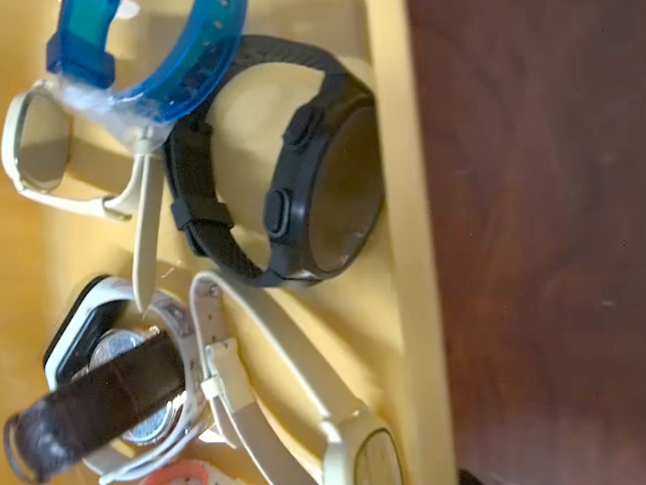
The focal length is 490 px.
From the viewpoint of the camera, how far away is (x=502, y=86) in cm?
14.0

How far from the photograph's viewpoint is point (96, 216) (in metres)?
0.165

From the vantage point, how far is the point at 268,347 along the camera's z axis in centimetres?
15.8

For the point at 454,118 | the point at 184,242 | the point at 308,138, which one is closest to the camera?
the point at 308,138

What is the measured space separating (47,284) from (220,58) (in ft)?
0.374

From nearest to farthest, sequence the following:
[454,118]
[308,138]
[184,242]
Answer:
[308,138] → [454,118] → [184,242]

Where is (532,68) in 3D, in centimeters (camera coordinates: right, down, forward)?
(5.0, -4.1, 13.8)

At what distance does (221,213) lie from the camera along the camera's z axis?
0.495 feet

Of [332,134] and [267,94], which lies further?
[267,94]

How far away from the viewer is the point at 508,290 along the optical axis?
5.56 inches

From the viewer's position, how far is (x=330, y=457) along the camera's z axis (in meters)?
0.123

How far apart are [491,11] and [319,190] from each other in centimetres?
6.5

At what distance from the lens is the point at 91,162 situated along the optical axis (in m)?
0.169

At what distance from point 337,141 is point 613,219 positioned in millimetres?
67

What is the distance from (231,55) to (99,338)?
0.107 m

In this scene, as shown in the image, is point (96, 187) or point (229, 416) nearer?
point (229, 416)

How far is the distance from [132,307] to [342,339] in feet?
0.250

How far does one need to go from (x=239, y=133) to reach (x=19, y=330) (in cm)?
11.5

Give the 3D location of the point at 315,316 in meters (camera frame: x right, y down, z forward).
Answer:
(-0.004, 0.021, 0.154)

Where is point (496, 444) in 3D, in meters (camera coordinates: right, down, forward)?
(0.043, 0.049, 0.144)

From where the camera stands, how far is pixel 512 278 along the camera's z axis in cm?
14.1

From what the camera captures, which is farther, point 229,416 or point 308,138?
point 229,416

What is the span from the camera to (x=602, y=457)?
137 millimetres
